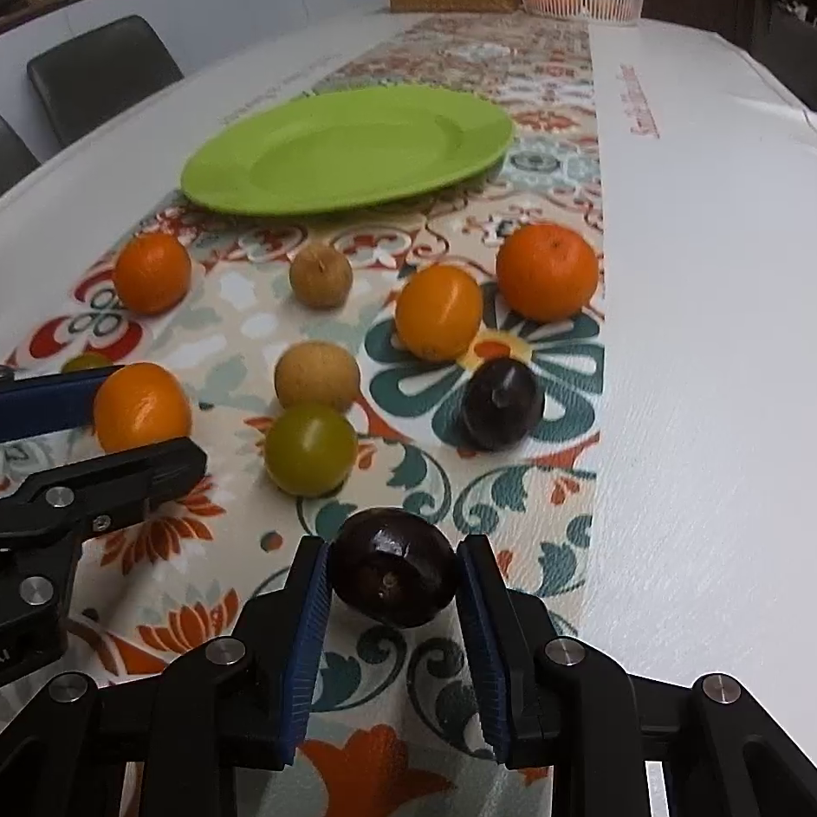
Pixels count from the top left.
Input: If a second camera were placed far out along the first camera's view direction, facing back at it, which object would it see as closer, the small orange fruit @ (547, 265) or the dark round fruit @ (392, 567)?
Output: the small orange fruit
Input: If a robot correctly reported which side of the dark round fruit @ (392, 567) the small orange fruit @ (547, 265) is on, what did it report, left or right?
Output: right
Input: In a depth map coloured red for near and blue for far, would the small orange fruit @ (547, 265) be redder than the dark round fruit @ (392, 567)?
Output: no
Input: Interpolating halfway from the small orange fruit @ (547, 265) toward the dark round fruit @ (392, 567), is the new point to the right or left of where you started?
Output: left
